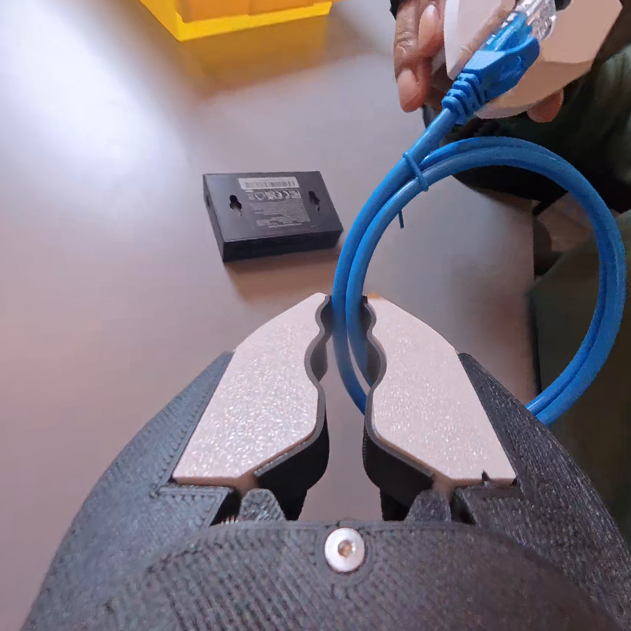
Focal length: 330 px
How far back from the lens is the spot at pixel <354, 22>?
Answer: ~0.392 m.
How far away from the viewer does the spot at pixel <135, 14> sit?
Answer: ~0.295 m.
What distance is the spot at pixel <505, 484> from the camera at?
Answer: ~0.059 m.
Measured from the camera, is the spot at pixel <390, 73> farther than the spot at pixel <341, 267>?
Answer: Yes.
